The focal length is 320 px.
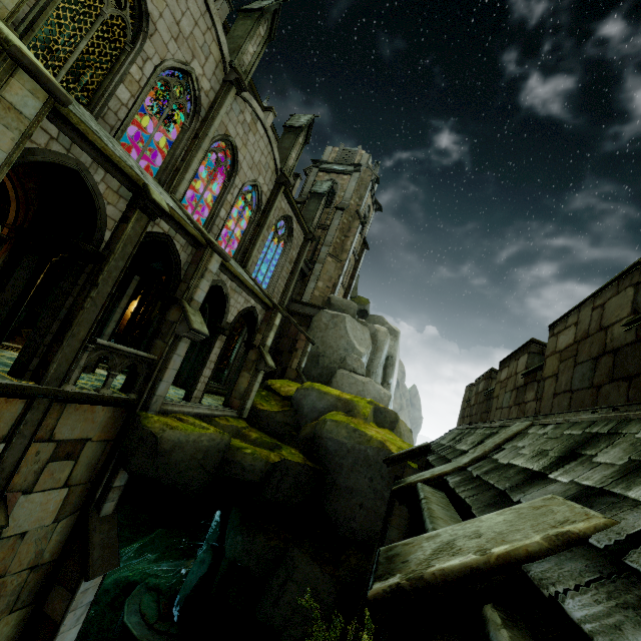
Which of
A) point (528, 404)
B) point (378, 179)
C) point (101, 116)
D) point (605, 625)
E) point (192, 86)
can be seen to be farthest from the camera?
point (378, 179)

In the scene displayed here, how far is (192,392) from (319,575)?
7806 millimetres

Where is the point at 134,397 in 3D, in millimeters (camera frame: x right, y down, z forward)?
(-5466, 2254, 9430)

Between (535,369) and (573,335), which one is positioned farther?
(535,369)

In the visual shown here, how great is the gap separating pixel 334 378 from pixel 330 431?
7863mm

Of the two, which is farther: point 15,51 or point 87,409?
point 87,409

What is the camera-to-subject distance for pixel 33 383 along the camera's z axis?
7098 millimetres

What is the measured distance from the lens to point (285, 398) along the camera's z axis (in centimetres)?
1805

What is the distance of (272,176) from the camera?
61.6 feet

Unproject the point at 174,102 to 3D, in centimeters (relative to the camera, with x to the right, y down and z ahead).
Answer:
(-550, -821, 1209)

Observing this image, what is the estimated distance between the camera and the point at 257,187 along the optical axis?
58.4 ft

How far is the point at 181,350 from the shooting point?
10211 millimetres

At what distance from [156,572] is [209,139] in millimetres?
20552

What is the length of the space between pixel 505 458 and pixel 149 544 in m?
22.5

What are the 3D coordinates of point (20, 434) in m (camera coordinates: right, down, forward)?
(-6.53, 2.48, 6.98)

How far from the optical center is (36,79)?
18.1ft

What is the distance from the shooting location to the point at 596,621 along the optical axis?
1.20 metres

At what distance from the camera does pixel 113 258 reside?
788 centimetres

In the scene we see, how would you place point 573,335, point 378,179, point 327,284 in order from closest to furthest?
point 573,335 < point 327,284 < point 378,179

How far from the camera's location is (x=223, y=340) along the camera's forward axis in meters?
13.7

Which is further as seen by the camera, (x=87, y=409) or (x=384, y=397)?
(x=384, y=397)

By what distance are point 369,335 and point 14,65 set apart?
23335 millimetres

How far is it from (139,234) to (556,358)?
9716 mm
